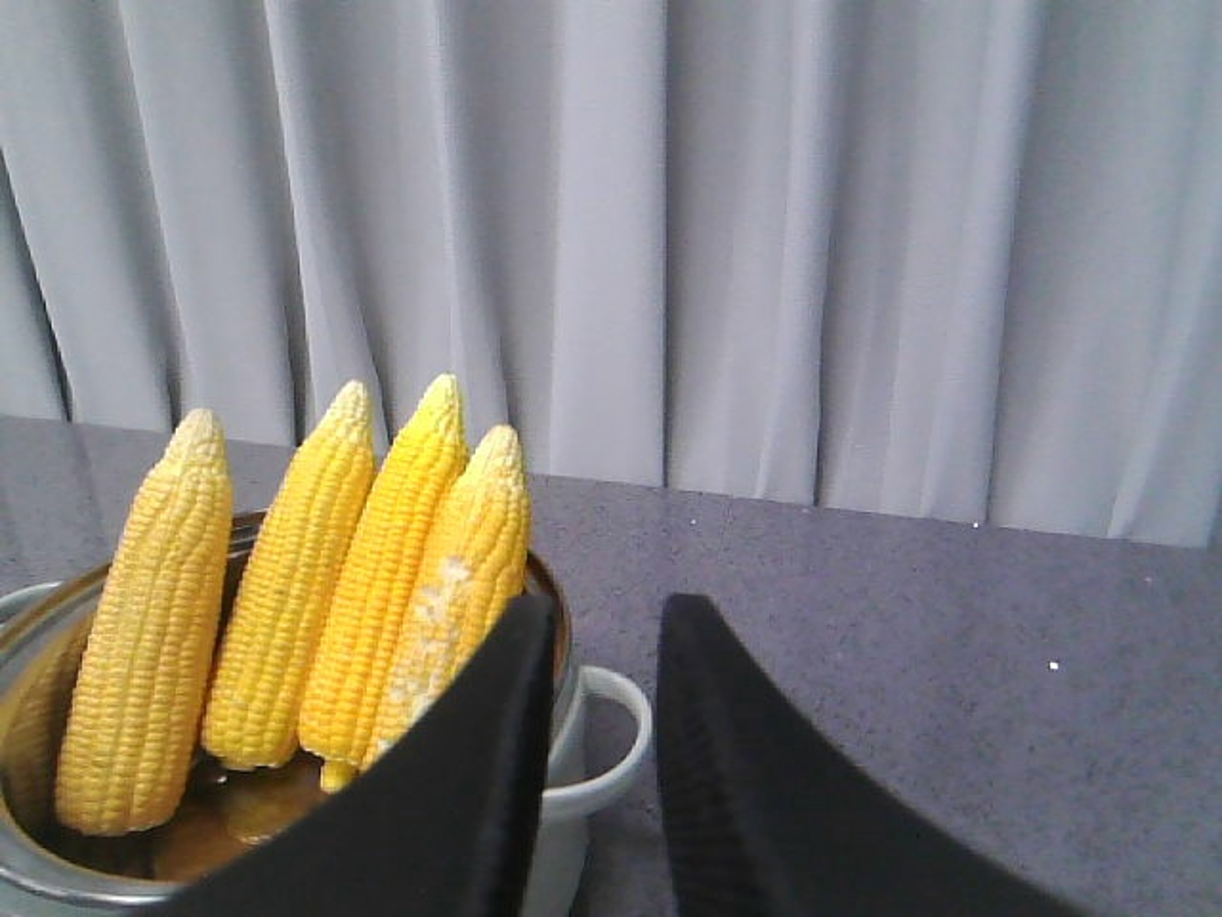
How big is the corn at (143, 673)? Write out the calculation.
True size: about 17.8 cm
Endpoints: (107, 834), (203, 411)
Apparent size = sqrt((203 - 107)^2 + (834 - 411)^2) = 434 px
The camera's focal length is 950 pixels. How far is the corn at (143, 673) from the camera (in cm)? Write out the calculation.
Depth = focal length * true size / apparent size = 950 * 17.8 / 434 = 39.0 cm
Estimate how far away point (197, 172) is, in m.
0.78
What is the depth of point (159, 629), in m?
0.40
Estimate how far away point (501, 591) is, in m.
0.40
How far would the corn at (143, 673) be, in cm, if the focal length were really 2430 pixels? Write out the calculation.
Depth = focal length * true size / apparent size = 2430 * 17.8 / 434 = 99.7 cm
